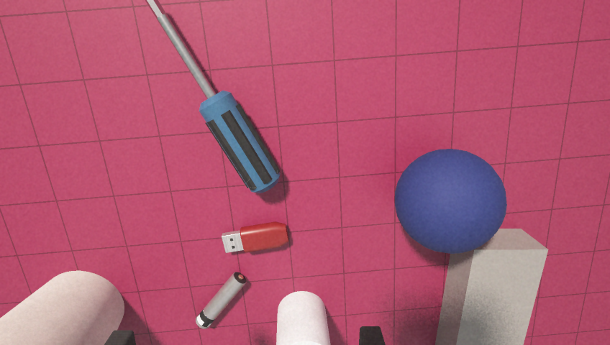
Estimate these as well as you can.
which farther the screwdriver @ 226,119 or the battery @ 221,300	the battery
the cylinder @ 302,320 distance from lens	22.1cm
the ball @ 450,200 depth from viewpoint	17.4cm
estimated depth of the USB stick @ 256,237	22.4cm
the battery @ 221,300 → the surface at 133,39 length	16.3cm
depth to the block @ 491,291	22.4cm
